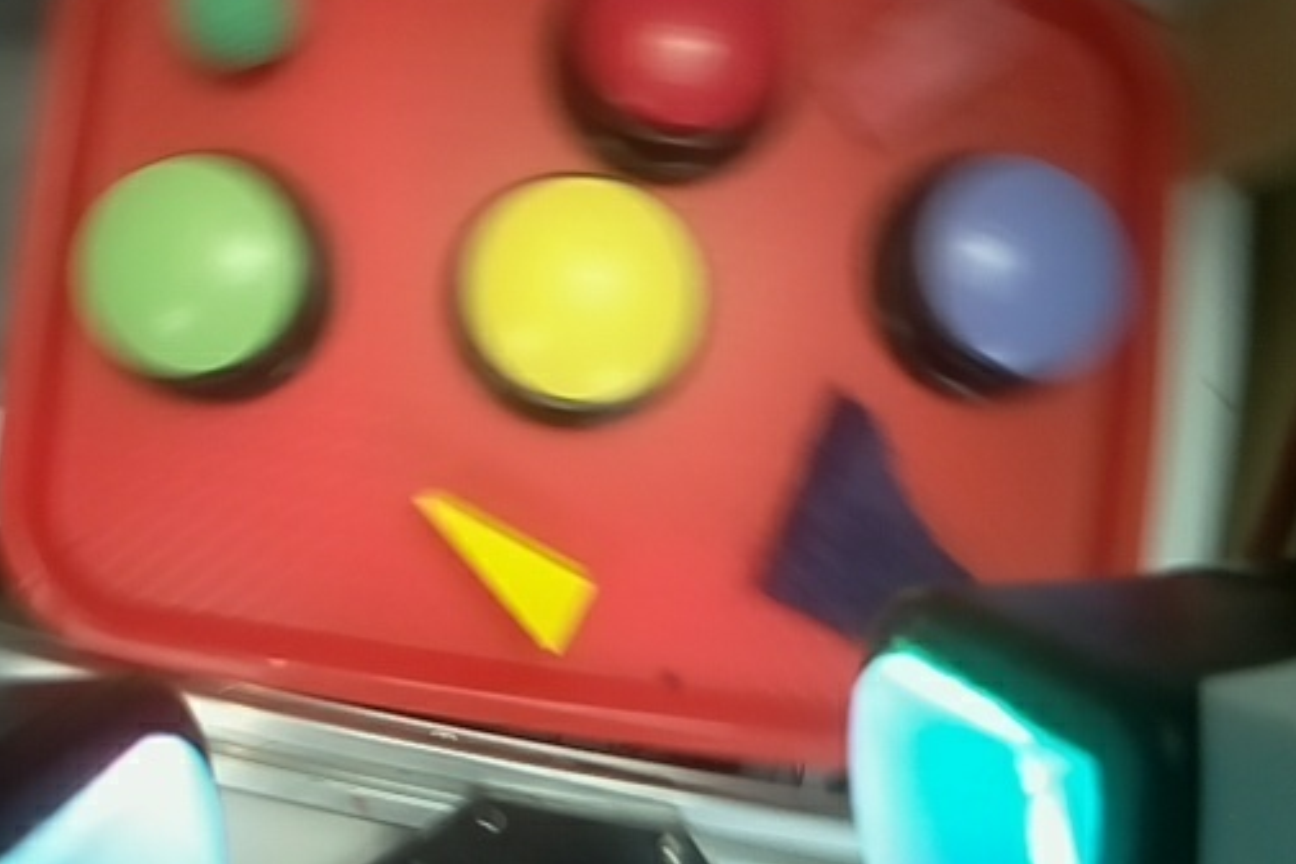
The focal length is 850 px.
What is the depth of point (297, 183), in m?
0.30
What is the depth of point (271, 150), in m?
0.30
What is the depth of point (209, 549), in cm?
29.4
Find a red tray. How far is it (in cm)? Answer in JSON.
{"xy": [243, 541], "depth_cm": 29.5}
